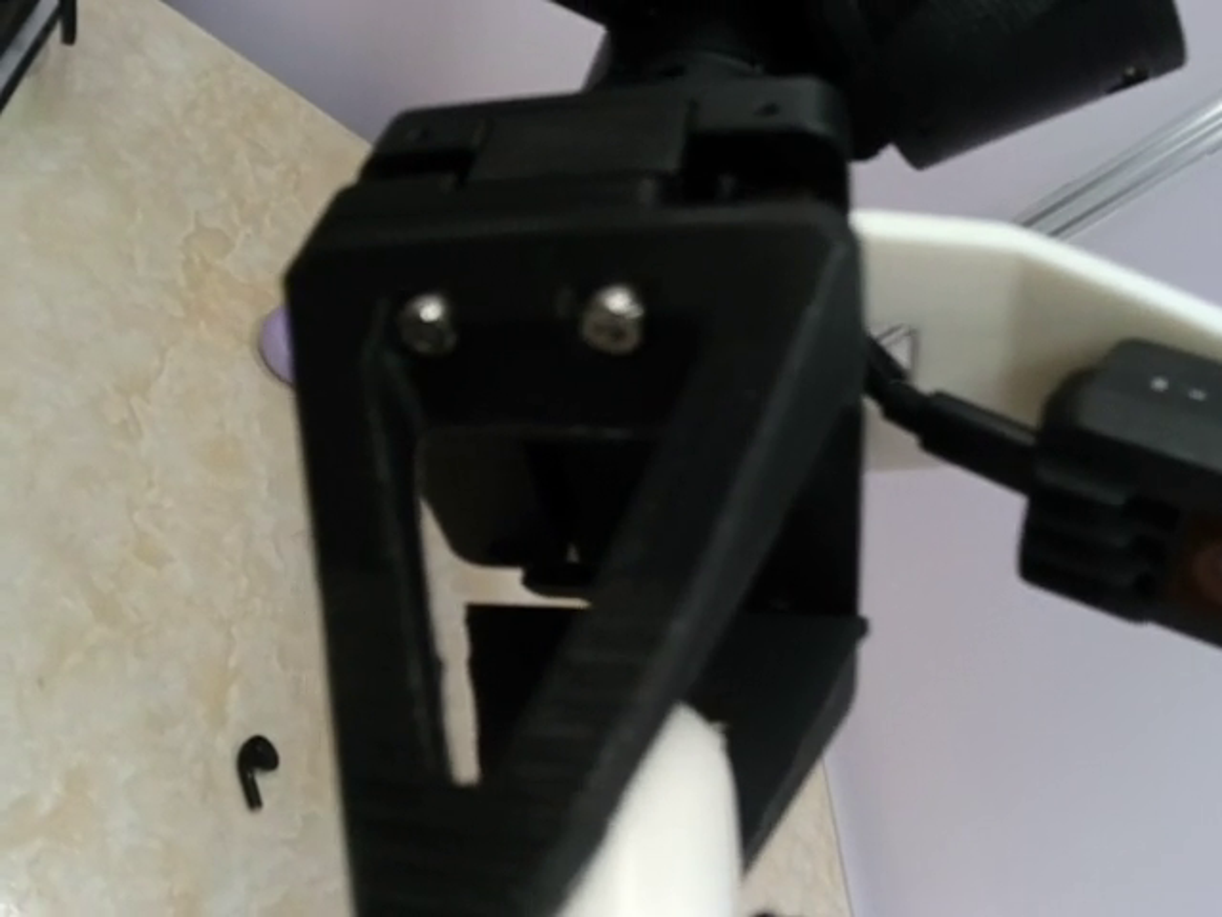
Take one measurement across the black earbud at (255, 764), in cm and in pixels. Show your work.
True size ≈ 2.7 cm
Edges: (243, 796), (267, 737)
Apparent size = sqrt((267 - 243)^2 + (796 - 737)^2) = 64 px
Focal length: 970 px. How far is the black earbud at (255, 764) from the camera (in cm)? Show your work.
Depth = focal length * true size / apparent size = 970 * 2.7 / 64 = 40.9 cm
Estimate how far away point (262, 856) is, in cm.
37.7
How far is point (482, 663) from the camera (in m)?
0.162
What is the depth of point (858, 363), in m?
0.104
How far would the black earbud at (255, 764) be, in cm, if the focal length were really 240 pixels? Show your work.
Depth = focal length * true size / apparent size = 240 * 2.7 / 64 = 10.1 cm
